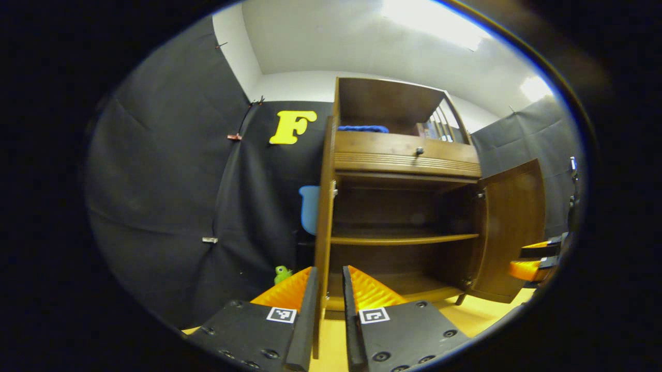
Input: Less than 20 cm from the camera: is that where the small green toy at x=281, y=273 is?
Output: no
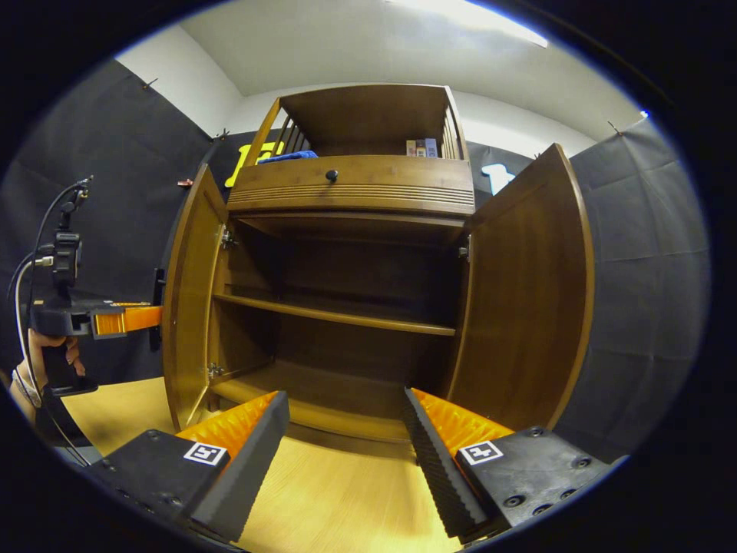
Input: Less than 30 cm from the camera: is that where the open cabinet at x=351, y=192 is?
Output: no
